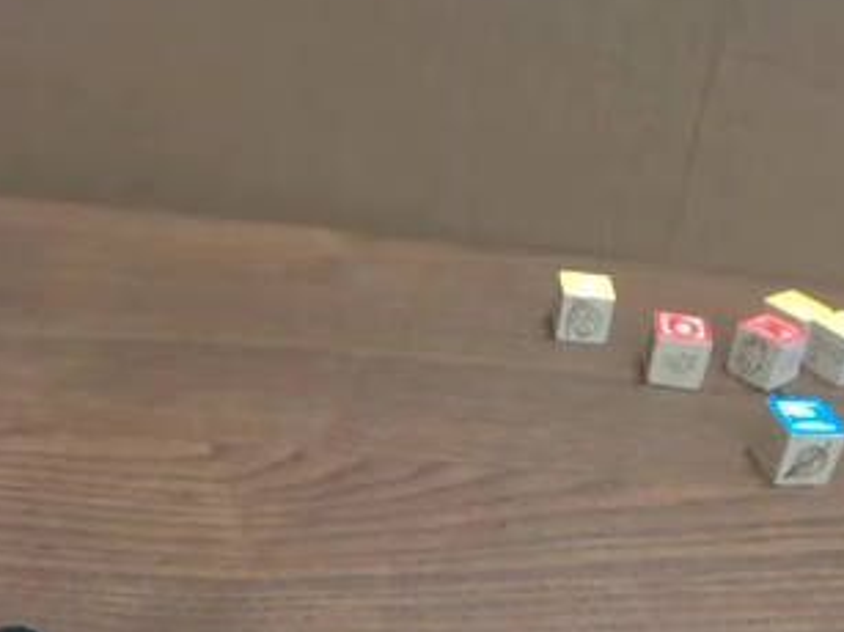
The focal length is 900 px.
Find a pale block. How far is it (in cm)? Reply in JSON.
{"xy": [680, 331], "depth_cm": 47.7}
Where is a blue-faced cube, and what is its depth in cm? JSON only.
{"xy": [801, 443], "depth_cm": 40.8}
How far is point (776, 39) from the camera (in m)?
0.561
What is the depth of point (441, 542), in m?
0.355
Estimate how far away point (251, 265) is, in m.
0.544
